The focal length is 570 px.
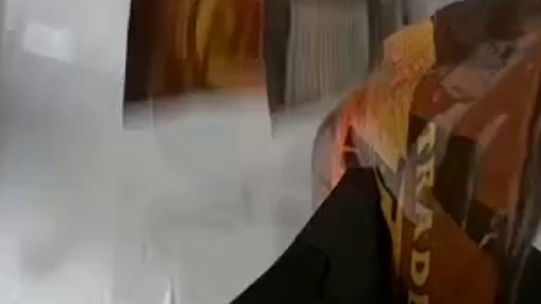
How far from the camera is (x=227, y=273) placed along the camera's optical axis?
420 mm

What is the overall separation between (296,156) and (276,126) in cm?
2.3

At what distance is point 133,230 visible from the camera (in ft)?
1.541

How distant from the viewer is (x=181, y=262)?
44.5cm

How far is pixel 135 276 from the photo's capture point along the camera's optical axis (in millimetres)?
479

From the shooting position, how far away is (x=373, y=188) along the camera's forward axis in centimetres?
9.3

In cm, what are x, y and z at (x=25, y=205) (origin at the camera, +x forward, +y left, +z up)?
(54.7, 21.6, -4.6)

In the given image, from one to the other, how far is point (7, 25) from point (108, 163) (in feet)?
0.513

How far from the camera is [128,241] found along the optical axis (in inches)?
18.76

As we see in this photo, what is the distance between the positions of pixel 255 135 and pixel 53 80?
0.205m

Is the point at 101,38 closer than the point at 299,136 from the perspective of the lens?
No

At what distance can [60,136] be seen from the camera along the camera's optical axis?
499mm

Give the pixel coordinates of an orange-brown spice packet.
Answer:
(471, 154)

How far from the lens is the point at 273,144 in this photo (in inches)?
14.68

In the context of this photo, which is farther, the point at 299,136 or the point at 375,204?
the point at 299,136

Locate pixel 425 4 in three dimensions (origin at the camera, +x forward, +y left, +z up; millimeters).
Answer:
(294, -83, 79)

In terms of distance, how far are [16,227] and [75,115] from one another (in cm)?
14.5
